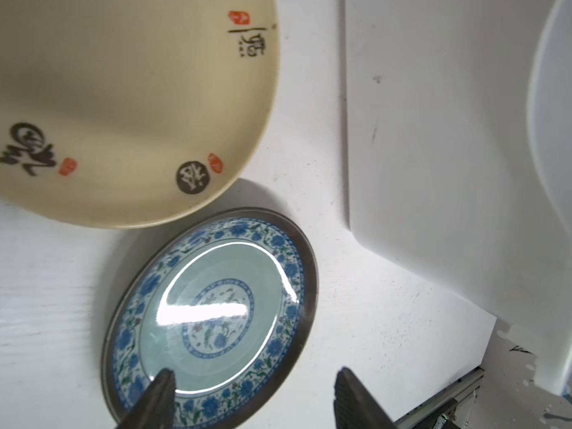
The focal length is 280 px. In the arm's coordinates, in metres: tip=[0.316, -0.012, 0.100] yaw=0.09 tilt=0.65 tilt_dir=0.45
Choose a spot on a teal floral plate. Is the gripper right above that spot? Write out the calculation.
Teal floral plate: pixel (215, 316)
Spot straight below the gripper: (164, 283)
Error right in the picture ≈ 0.032 m
Error up in the picture ≈ -0.032 m
Picture right, in the arm's axes = (cos(yaw), sin(yaw)) = (cos(0.09), sin(0.09)) = (0.996, 0.090)
Picture up, in the arm's axes = (-sin(yaw), cos(yaw)) = (-0.090, 0.996)
Move = error right * picture right + error up * picture up = 0.032 * (0.996, 0.090) + (-0.032) * (-0.090, 0.996) = (0.035, -0.029) m
New position = tip + move = (0.316, -0.012) + (0.035, -0.029) = (0.351, -0.041) m
Length of the move = sqrt(0.035^2 + (-0.029)^2) = 0.045 m
Lined up (within 0.02 m)? 0.045 >= 0.02, so no
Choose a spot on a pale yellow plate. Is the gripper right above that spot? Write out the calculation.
Pale yellow plate: pixel (90, 91)
Spot straight below the gripper: (164, 283)
Error right in the picture ≈ -0.026 m
Error up in the picture ≈ 0.093 m
Picture right, in the arm's axes = (cos(yaw), sin(yaw)) = (cos(0.09), sin(0.09)) = (0.996, 0.090)
Picture up, in the arm's axes = (-sin(yaw), cos(yaw)) = (-0.090, 0.996)
Move = error right * picture right + error up * picture up = -0.026 * (0.996, 0.090) + 0.093 * (-0.090, 0.996) = (-0.034, 0.090) m
New position = tip + move = (0.316, -0.012) + (-0.034, 0.090) = (0.282, 0.078) m
Length of the move = sqrt((-0.034)^2 + 0.090^2) = 0.096 m
Lined up (within 0.02 m)? 0.096 >= 0.02, so no
